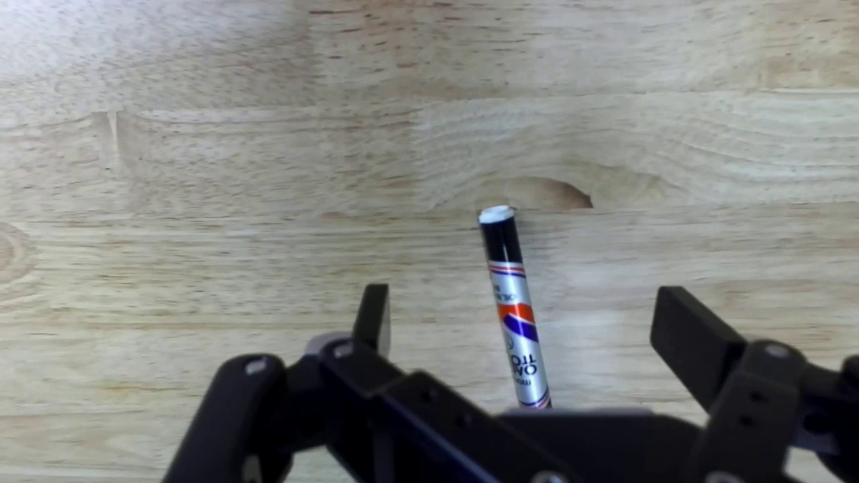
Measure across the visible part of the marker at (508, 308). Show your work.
Physical size: about 1.6 cm
Edges: (497, 311), (531, 305)
Apparent size = sqrt((531 - 497)^2 + (311 - 305)^2) = 35 px
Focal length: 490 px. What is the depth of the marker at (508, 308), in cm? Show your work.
Distance from the camera = focal length * physical size / apparent size = 490 * 1.6 / 35 = 22.4 cm
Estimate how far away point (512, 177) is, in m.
0.229
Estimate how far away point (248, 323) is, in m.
0.252
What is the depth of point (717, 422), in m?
0.084
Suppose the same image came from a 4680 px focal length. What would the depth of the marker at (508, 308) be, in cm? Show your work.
Distance from the camera = focal length * physical size / apparent size = 4680 * 1.6 / 35 = 213.9 cm
